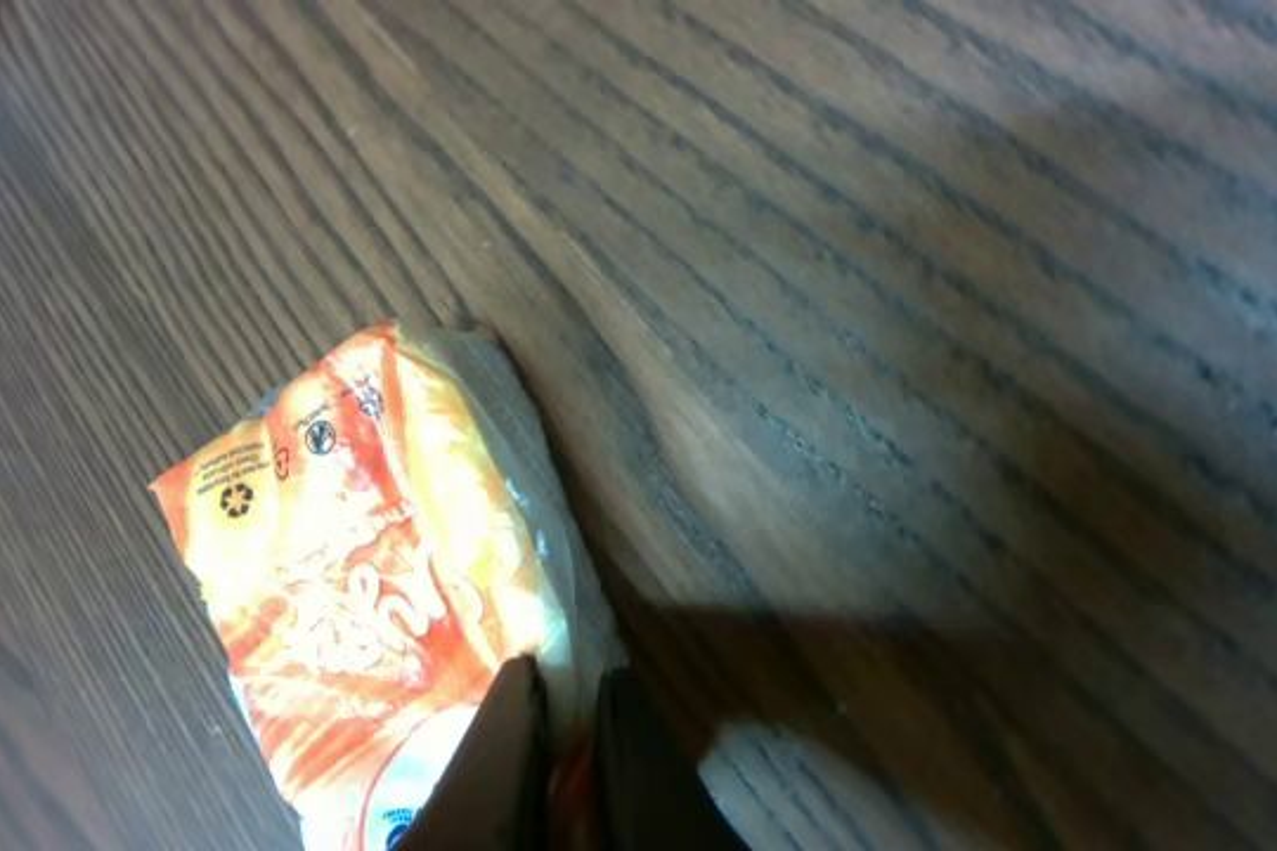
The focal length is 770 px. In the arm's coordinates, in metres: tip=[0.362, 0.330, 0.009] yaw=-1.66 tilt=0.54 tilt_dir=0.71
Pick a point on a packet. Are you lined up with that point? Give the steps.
Packet: at (377, 540)
Going straight down, the gripper lands at: (592, 703)
Gap right in the image ≈ -0.027 m
Gap up in the image ≈ 0.019 m
Image right, in the arm's axes = (cos(yaw), sin(yaw)) = (cos(-1.66), sin(-1.66)) = (-0.089, -0.996)
Image up, in the arm's axes = (-sin(yaw), cos(yaw)) = (0.996, -0.089)
Move = gap right · image right + gap up · image up = -0.027 · (-0.089, -0.996) + 0.019 · (0.996, -0.089) = (0.021, 0.025) m
New position = tip + move = (0.362, 0.330) + (0.021, 0.025) = (0.383, 0.355) m
Distance to move = √(0.021² + 0.025²) = 0.033 m
Lined up (within 0.02 m)? 0.033 ≥ 0.02, so no
